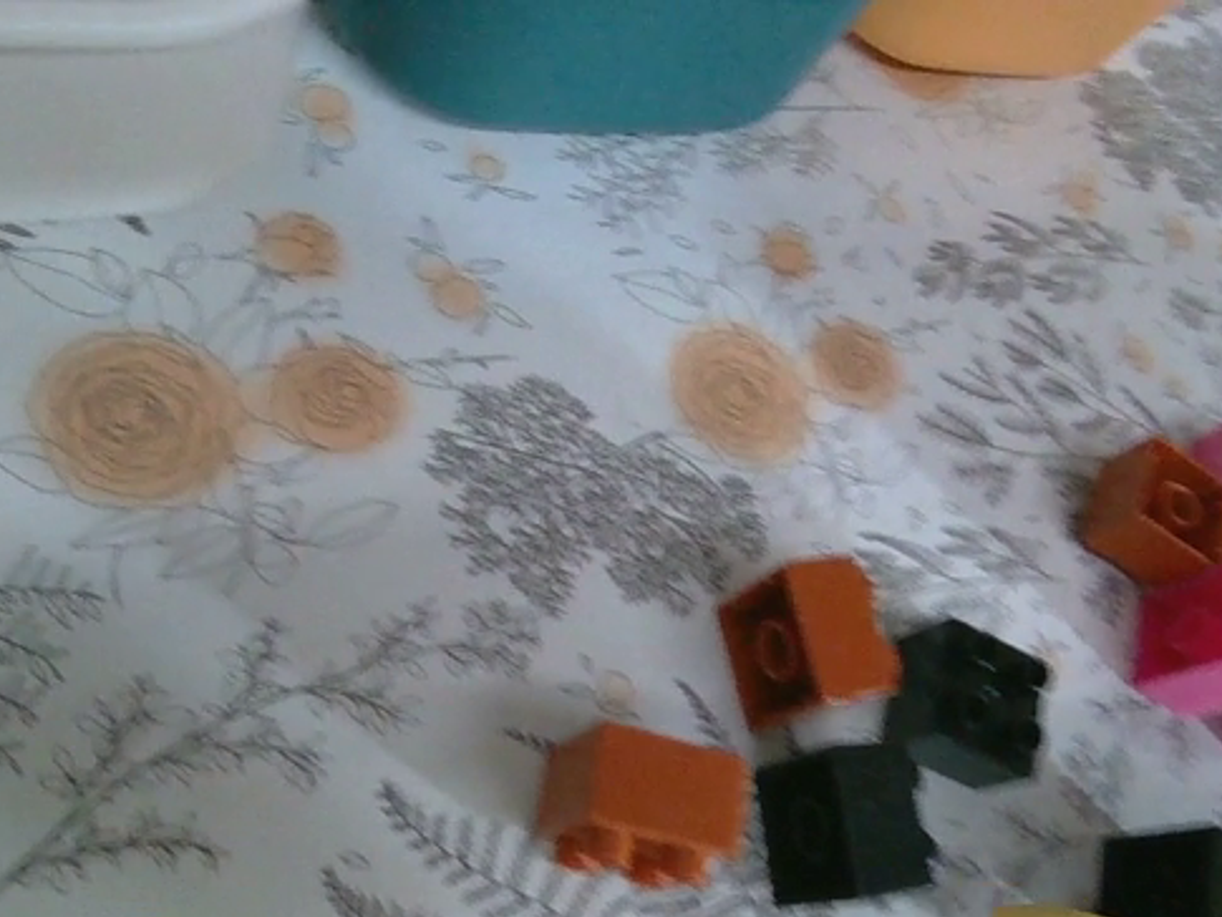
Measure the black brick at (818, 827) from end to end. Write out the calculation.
True size ≈ 3.5 cm
Endpoints: (761, 836), (918, 812)
Size in pixels = √((918 − 761)² + (836 − 812)²) = 159 px
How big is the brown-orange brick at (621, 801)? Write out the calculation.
True size ≈ 4.1 cm
Endpoints: (543, 784), (745, 830)
Size in pixels = √((745 − 543)² + (830 − 784)²) = 207 px
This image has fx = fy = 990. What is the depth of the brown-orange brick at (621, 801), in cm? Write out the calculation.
Depth = focal length × true size / size in pixels = 990 × 4.1 / 207 = 19.6 cm
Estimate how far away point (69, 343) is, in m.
0.202
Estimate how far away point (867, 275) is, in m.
0.292
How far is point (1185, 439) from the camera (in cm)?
32.1
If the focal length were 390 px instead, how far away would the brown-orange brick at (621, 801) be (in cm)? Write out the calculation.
Depth = focal length × true size / size in pixels = 390 × 4.1 / 207 = 7.7 cm
